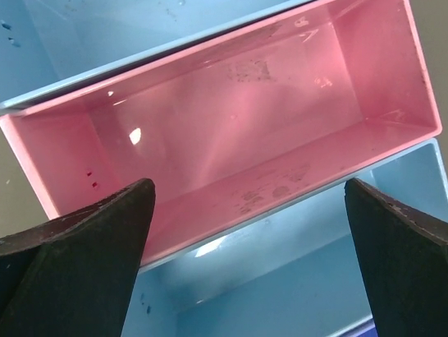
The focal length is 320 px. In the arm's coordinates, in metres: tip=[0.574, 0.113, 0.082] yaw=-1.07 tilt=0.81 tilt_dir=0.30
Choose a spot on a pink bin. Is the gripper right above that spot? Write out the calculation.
Pink bin: pixel (249, 119)
Where the gripper would land: (232, 167)
Error right in the picture ≈ 0.010 m
Error up in the picture ≈ 0.030 m
Picture right, in the arm's axes = (cos(yaw), sin(yaw)) = (cos(-1.07), sin(-1.07)) = (0.480, -0.877)
Picture up, in the arm's axes = (-sin(yaw), cos(yaw)) = (0.877, 0.480)
Move = error right × picture right + error up × picture up = 0.010 × (0.480, -0.877) + 0.030 × (0.877, 0.480) = (0.031, 0.006) m
New position = tip + move = (0.574, 0.113) + (0.031, 0.006) = (0.605, 0.119) m
Length of the move = √(0.031² + 0.006²) = 0.032 m
Lined up (within 0.02 m)? 0.032 ≥ 0.02, so no
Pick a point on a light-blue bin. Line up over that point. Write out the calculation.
Light-blue bin: pixel (281, 275)
Where the gripper would land: (232, 167)
Error right in the picture ≈ 0.032 m
Error up in the picture ≈ -0.072 m
Picture right, in the arm's axes = (cos(yaw), sin(yaw)) = (cos(-1.07), sin(-1.07)) = (0.480, -0.877)
Picture up, in the arm's axes = (-sin(yaw), cos(yaw)) = (0.877, 0.480)
Move = error right × picture right + error up × picture up = 0.032 × (0.480, -0.877) + (-0.072) × (0.877, 0.480) = (-0.048, -0.063) m
New position = tip + move = (0.574, 0.113) + (-0.048, -0.063) = (0.526, 0.050) m
Length of the move = √((-0.048)² + (-0.063)²) = 0.079 m
Lined up before the move (within 0.02 m)? 0.079 ≥ 0.02, so no
